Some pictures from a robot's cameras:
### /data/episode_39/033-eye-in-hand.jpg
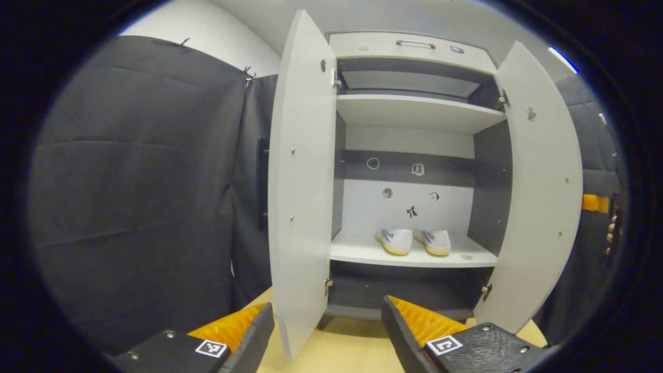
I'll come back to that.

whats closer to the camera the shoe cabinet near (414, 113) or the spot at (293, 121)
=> The spot at (293, 121)
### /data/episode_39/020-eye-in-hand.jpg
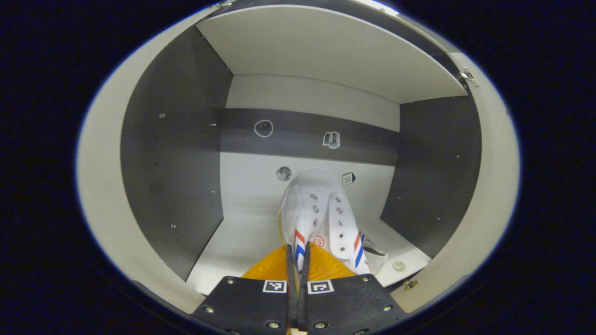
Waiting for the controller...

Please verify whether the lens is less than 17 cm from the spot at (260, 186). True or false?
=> False
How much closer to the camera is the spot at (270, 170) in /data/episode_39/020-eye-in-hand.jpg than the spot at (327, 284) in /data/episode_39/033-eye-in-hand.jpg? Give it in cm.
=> 26.5 cm
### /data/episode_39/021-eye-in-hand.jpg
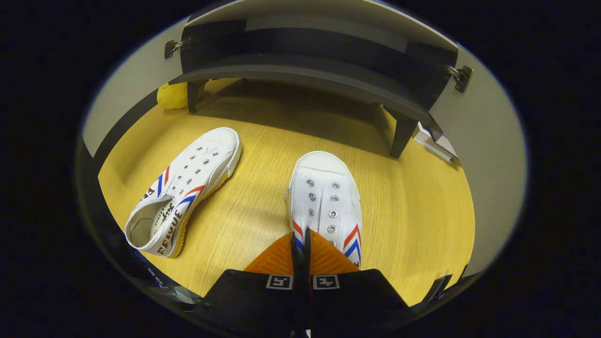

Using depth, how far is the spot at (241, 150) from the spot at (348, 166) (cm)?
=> Approximately 16.6 cm
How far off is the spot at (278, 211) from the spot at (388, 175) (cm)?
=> Approximately 18.8 cm
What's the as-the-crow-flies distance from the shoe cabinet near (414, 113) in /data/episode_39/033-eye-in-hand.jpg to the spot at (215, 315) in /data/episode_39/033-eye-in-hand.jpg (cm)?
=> Approximately 148.7 cm
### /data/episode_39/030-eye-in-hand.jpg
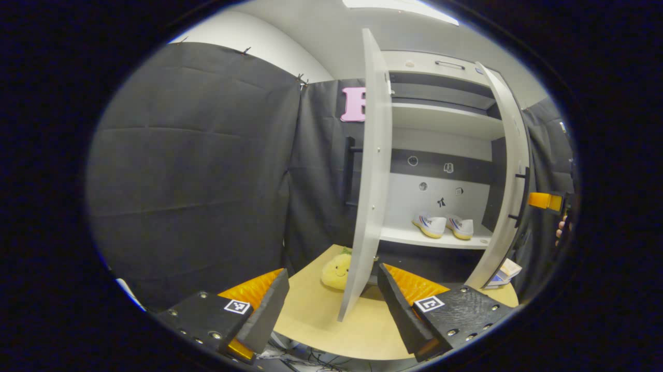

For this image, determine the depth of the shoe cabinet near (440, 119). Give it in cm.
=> Approximately 45.7 cm
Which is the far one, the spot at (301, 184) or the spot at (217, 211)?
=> The spot at (301, 184)
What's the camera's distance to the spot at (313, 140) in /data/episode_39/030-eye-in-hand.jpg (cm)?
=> Approximately 109.7 cm
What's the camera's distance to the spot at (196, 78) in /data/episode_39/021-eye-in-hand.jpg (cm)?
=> Approximately 15.1 cm
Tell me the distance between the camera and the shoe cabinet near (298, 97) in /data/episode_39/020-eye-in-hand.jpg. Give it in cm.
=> Approximately 21.2 cm
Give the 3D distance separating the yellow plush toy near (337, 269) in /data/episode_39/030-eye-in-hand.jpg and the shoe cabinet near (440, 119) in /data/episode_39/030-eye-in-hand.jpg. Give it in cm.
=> Approximately 80.8 cm
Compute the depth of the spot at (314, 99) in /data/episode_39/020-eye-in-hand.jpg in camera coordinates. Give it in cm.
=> Approximately 21.5 cm
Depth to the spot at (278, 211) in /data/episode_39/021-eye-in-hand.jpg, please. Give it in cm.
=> Approximately 17.2 cm
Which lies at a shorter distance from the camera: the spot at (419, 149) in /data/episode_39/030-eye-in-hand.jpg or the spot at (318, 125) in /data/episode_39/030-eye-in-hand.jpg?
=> The spot at (419, 149) in /data/episode_39/030-eye-in-hand.jpg
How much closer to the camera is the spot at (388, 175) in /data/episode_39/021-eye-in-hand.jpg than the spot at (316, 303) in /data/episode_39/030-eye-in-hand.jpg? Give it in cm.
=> 30.2 cm
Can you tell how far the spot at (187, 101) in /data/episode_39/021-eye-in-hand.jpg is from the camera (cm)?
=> Approximately 23.7 cm
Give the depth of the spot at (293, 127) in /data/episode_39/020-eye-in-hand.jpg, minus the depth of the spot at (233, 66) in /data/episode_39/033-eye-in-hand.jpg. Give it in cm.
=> -82.0 cm
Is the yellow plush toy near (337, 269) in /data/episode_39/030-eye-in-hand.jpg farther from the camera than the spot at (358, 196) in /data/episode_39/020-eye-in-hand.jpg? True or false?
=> True
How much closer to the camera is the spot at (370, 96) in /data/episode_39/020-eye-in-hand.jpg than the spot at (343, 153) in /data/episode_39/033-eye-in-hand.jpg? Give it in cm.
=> 52.8 cm
